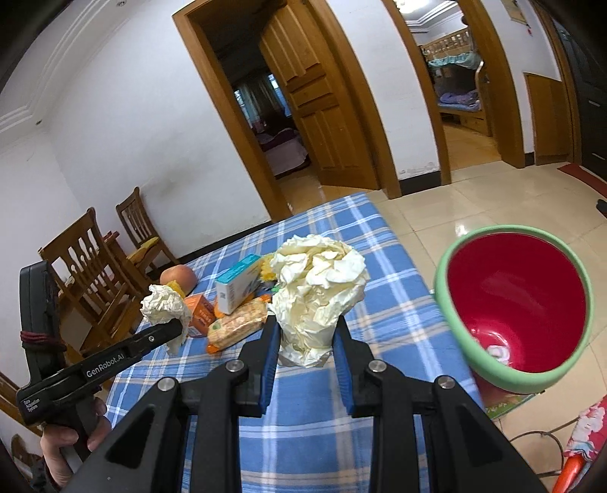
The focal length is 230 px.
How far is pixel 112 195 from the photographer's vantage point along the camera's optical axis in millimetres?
1571

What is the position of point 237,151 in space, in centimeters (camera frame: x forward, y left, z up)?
(143.1, 46.2, 77.6)

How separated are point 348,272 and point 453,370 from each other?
0.139 metres

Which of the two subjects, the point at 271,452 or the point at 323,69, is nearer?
the point at 271,452

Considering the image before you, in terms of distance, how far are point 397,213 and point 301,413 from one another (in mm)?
1456

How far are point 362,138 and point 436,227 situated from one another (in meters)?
0.888

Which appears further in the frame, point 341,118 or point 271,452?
point 341,118

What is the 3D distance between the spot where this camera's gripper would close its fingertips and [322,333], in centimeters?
1.7

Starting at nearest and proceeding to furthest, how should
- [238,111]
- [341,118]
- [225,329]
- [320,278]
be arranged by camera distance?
[320,278]
[225,329]
[238,111]
[341,118]

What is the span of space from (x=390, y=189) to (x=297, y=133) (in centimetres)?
253.6

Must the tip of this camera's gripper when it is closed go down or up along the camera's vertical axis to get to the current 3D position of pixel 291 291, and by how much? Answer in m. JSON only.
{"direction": "up", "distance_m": 0.022}

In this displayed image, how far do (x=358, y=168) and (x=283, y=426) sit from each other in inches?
76.25

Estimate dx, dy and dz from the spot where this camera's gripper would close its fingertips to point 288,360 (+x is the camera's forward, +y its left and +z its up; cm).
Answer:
(-0.8, 1.0, -1.7)

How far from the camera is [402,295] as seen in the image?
23.7 cm

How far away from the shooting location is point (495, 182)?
1246 mm

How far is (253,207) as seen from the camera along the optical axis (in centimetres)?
170.1

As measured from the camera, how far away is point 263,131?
3934mm

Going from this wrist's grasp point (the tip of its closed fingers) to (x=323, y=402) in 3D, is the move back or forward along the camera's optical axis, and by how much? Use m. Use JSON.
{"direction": "forward", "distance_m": 0.051}

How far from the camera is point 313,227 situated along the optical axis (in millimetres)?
437

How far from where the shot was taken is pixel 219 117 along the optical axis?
1.277m

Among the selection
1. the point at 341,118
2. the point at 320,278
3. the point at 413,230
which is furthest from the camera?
the point at 341,118

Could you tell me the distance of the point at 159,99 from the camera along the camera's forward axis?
1.135 metres

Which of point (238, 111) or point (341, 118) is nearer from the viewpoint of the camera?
point (238, 111)

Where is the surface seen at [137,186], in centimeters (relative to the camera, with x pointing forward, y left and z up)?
(154.3, 143.5, 66.5)

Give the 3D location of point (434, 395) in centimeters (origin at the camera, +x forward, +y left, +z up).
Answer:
(6.1, -4.5, -4.5)

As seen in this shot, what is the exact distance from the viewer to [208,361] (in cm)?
27.1

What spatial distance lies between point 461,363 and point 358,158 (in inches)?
73.40
